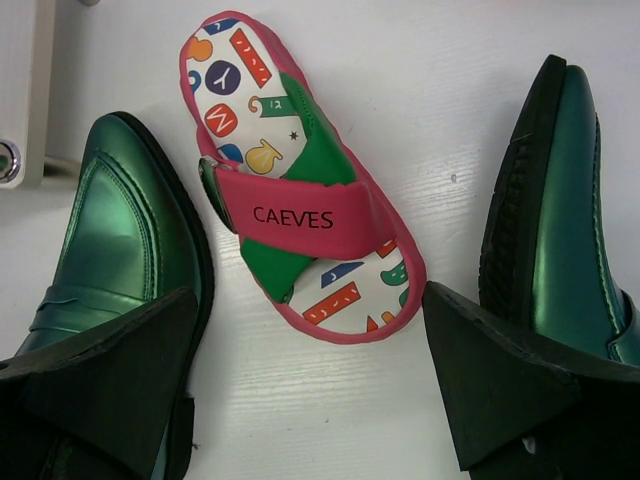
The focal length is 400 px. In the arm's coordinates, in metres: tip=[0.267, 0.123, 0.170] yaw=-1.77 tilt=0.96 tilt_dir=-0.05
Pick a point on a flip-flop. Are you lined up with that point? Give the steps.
Flip-flop: pixel (330, 250)
Going straight down, the gripper lands at: (352, 283)
Gap right in the picture ≈ -0.004 m
Gap up in the picture ≈ 0.020 m
Picture right, in the arm's axes = (cos(yaw), sin(yaw)) = (cos(-1.77), sin(-1.77)) = (-0.198, -0.980)
Picture up, in the arm's axes = (-sin(yaw), cos(yaw)) = (0.980, -0.198)
Move = gap right × picture right + gap up × picture up = -0.004 × (-0.198, -0.980) + 0.020 × (0.980, -0.198) = (0.020, 0.000) m
New position = tip + move = (0.267, 0.123) + (0.020, 0.000) = (0.287, 0.123) m
Distance to move = √(0.020² + 0.000²) = 0.02000 m
Lined up (within 0.02 m)? 0.02000 ≥ 0.02, so no
